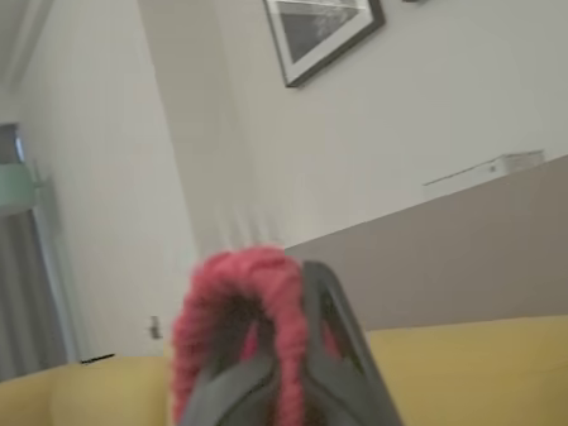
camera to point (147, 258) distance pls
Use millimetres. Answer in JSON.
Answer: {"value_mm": 2251}
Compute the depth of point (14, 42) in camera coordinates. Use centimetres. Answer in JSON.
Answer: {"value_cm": 324.9}
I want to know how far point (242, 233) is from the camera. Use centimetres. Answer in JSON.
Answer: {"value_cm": 196.8}
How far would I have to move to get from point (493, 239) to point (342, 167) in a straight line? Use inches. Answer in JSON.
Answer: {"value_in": 29.3}
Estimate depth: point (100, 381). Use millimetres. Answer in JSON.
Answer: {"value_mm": 2006}
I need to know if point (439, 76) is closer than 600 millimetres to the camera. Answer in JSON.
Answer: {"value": false}
